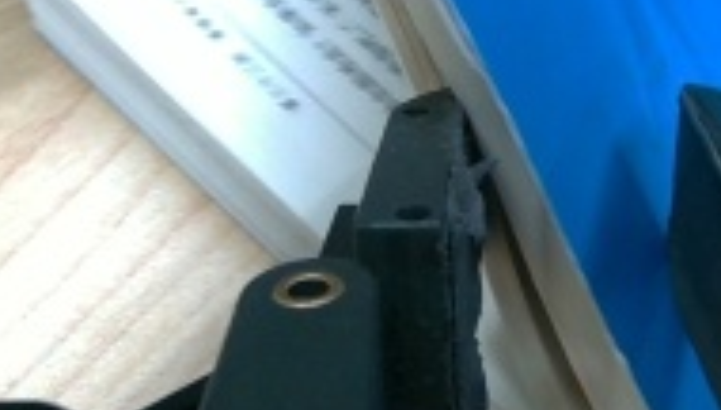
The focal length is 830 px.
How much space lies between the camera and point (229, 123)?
0.478ft

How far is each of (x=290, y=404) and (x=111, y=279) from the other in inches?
3.72

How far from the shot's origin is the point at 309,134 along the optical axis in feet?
0.47

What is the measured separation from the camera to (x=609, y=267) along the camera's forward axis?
107mm

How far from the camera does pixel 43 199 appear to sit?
15.7 centimetres

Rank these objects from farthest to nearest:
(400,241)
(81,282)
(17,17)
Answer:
(17,17)
(81,282)
(400,241)

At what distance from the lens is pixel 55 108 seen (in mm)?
166

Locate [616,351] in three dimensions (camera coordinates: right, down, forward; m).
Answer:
(0.032, 0.018, 0.100)

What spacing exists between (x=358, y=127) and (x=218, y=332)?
4.2 cm

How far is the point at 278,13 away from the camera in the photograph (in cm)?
15.6

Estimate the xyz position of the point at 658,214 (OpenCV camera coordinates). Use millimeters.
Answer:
(43, 1, 115)

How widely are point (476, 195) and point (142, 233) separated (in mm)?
79

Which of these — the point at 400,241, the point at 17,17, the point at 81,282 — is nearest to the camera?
the point at 400,241

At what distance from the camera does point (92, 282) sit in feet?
0.49

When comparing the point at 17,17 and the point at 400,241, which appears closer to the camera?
the point at 400,241

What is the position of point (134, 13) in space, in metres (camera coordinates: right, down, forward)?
(-0.039, -0.034, 0.155)

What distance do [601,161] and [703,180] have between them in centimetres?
2.6

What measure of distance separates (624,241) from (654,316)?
11 millimetres

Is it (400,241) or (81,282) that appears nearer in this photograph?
(400,241)

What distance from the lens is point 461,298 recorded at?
8.3cm

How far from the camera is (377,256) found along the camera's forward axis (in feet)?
0.26
